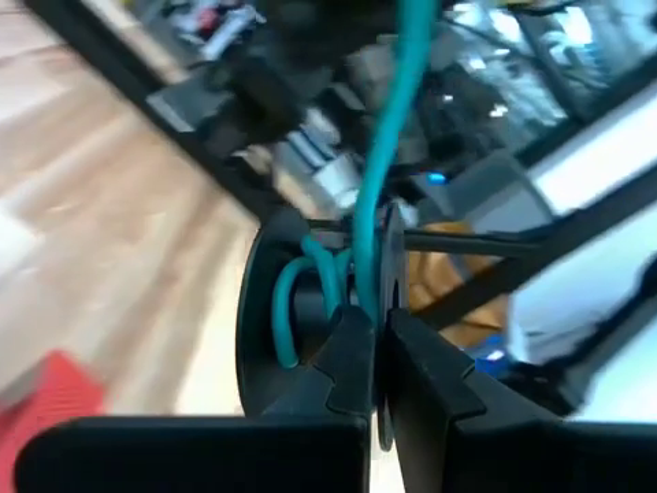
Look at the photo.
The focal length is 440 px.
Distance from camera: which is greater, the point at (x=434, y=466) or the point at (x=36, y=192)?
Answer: point at (x=36, y=192)
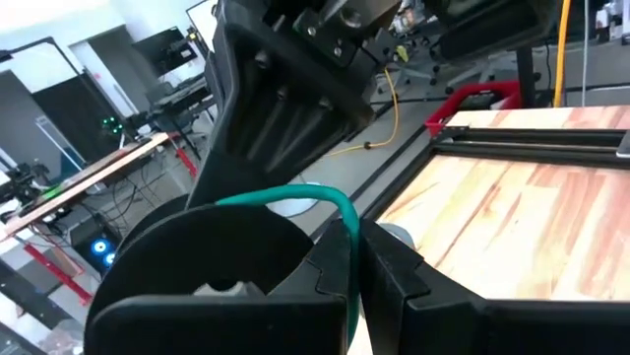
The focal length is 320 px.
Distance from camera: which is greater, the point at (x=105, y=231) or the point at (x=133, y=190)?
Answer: point at (x=133, y=190)
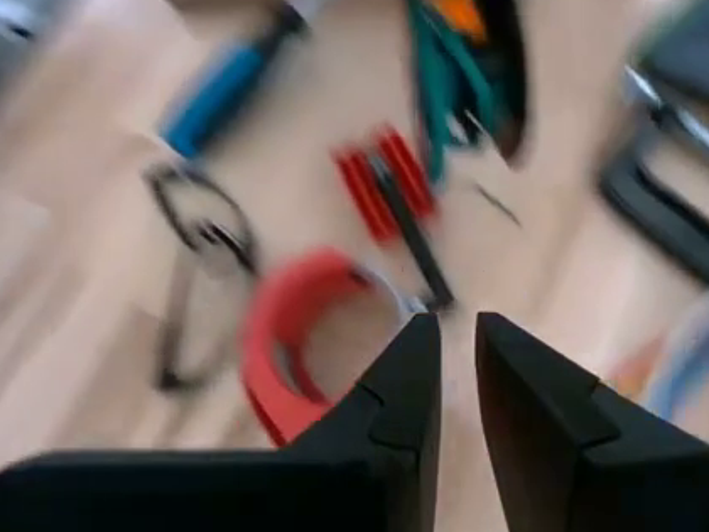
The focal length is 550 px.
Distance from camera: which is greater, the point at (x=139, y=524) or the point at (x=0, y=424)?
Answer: point at (x=0, y=424)
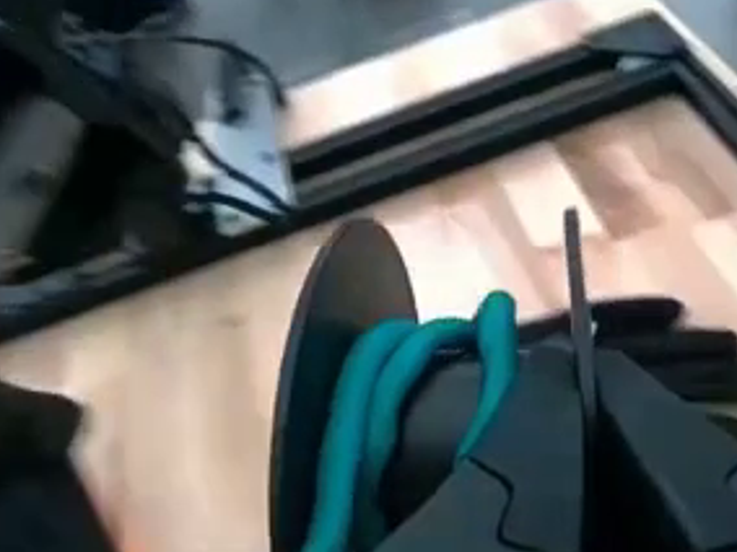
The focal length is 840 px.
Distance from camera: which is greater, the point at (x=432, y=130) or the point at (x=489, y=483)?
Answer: point at (x=432, y=130)
